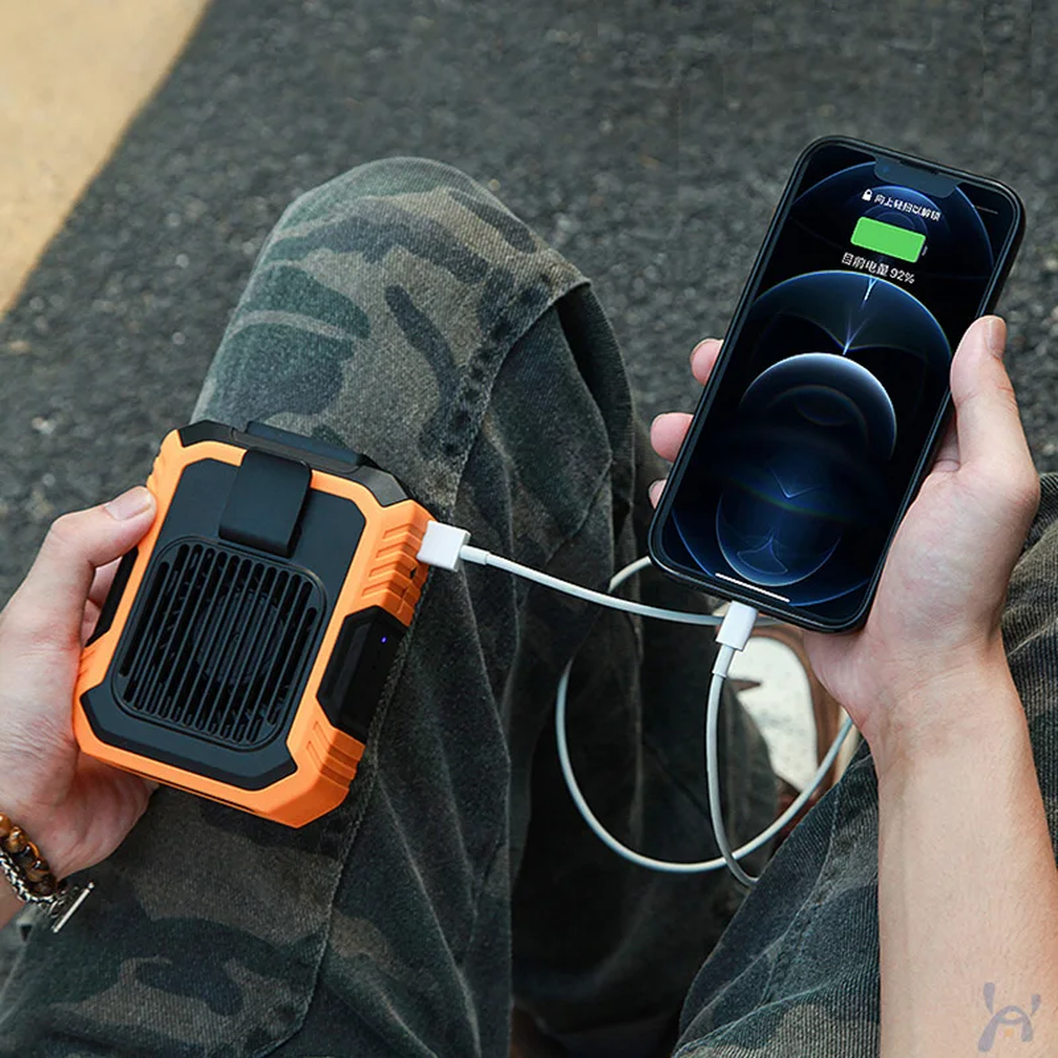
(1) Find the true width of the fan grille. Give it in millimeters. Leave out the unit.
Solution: 57
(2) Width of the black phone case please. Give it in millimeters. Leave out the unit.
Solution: 73
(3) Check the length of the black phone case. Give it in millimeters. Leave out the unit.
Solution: 150
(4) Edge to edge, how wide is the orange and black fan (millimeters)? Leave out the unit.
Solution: 85
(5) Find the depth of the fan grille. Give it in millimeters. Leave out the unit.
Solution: 546
